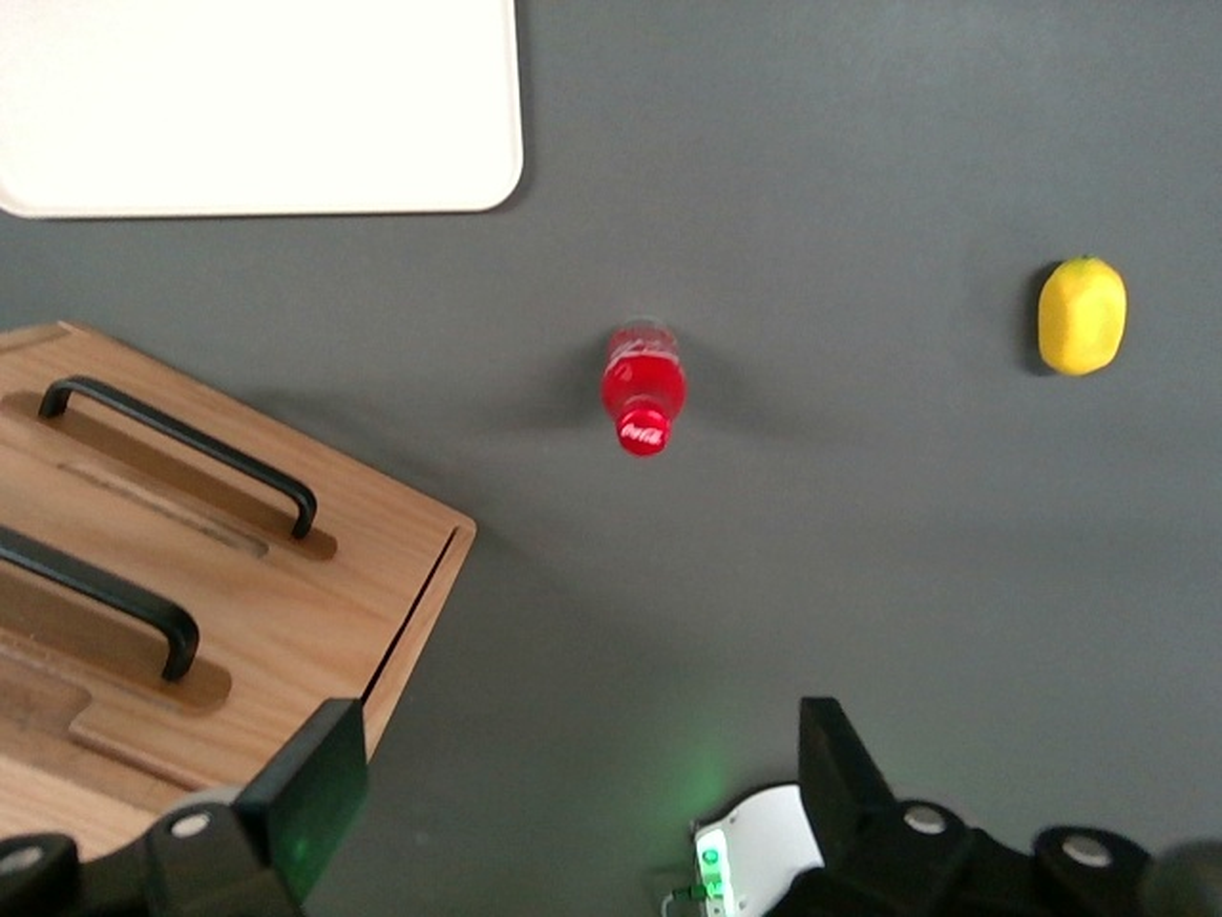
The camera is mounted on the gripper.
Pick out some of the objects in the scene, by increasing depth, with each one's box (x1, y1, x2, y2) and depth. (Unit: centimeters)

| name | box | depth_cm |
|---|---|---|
| wooden drawer cabinet | [0, 325, 475, 856] | 28.4 |
| red coca-cola bottle | [601, 319, 685, 457] | 42.2 |
| white tray | [0, 0, 521, 218] | 48.9 |
| yellow lemon | [1039, 256, 1127, 376] | 49.0 |

